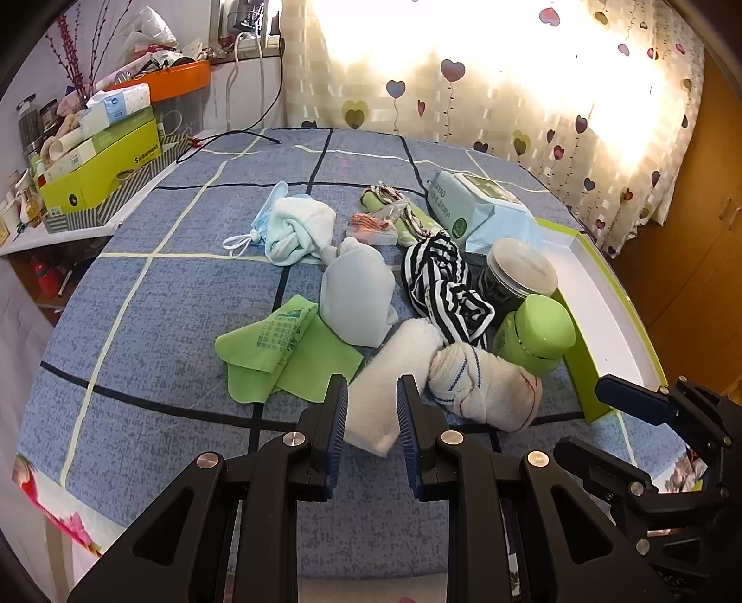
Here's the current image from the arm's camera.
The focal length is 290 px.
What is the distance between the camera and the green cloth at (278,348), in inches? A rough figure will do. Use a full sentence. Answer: The green cloth at (278,348) has a depth from the camera of 7 in.
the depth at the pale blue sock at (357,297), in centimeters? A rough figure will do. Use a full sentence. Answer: The distance from the camera to the pale blue sock at (357,297) is 20 cm.
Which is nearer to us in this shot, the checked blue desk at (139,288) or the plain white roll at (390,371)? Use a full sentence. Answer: From the camera's viewpoint, the closer of the checked blue desk at (139,288) and the plain white roll at (390,371) is the plain white roll.
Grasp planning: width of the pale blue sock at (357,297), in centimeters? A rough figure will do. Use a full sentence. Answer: The width across the pale blue sock at (357,297) works out to 7 cm.
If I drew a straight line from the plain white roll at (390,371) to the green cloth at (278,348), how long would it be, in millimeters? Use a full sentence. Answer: The distance from the plain white roll at (390,371) to the green cloth at (278,348) is 75 mm.
